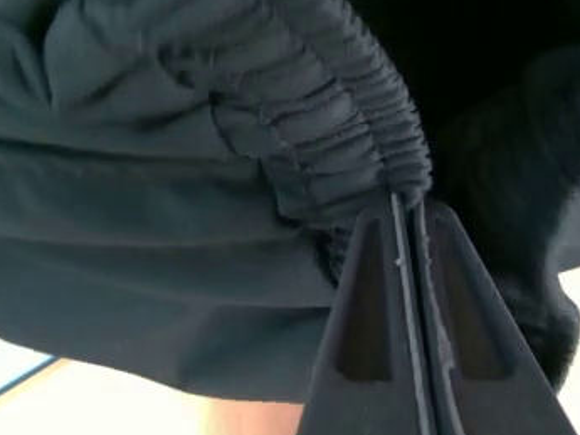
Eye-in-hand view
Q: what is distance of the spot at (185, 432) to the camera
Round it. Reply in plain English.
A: That's 115 centimetres.
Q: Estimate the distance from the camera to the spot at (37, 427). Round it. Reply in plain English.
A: It's 117 centimetres away.
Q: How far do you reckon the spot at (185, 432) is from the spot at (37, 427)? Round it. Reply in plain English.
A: Roughly 29 centimetres in a straight line.
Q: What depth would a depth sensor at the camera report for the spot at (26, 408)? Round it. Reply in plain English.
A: 118 centimetres, roughly.
